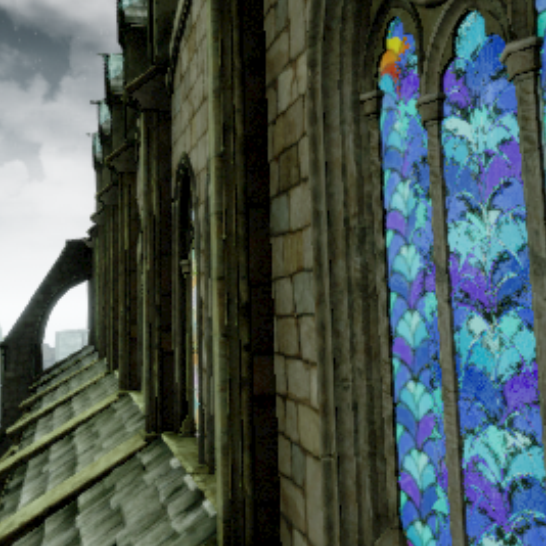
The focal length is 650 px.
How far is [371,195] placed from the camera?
4.97m

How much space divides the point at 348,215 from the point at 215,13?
8.70 ft

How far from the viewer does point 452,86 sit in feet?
18.5

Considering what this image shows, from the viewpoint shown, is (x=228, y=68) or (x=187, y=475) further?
(x=187, y=475)

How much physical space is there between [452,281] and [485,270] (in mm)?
2313

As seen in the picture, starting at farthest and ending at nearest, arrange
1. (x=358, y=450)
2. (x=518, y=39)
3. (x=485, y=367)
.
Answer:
(x=485, y=367)
(x=358, y=450)
(x=518, y=39)

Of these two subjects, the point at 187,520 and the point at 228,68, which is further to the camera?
the point at 187,520

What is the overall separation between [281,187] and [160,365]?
6642 mm

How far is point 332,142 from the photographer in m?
5.10

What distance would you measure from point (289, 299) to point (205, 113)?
169 inches

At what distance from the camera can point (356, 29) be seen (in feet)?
16.3

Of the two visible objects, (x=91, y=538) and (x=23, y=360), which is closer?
(x=91, y=538)

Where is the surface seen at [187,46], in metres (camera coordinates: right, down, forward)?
(-1.35, -3.69, 10.39)

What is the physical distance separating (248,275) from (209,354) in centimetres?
304

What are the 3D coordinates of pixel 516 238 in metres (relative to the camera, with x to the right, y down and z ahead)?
(10.44, -1.55, 27.17)

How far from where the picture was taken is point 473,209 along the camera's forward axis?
5.63 m

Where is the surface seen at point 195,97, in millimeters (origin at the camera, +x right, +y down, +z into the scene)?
(-1134, -2670, 9728)

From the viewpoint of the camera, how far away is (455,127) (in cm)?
561

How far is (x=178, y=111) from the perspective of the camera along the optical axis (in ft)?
36.7

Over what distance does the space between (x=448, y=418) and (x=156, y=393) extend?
329 inches

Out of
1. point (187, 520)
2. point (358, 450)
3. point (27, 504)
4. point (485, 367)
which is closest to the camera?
point (358, 450)

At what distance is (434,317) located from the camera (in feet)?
17.9
